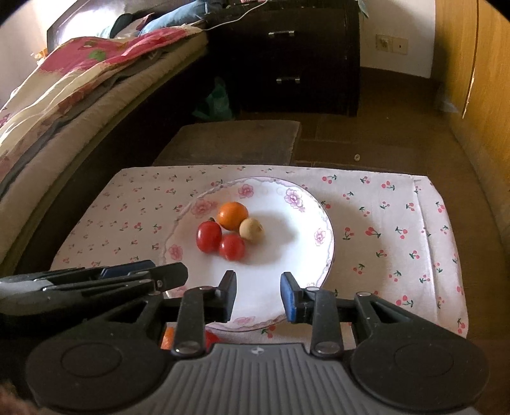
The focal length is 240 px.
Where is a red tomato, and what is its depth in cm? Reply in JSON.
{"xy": [209, 231], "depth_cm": 26.1}
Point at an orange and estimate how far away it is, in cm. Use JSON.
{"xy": [232, 214], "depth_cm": 26.6}
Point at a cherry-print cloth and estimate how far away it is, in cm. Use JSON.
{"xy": [395, 250], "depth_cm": 23.3}
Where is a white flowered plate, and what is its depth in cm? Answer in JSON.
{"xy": [298, 244], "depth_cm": 25.6}
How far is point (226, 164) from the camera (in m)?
0.395
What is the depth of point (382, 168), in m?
0.680
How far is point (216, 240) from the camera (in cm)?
26.2
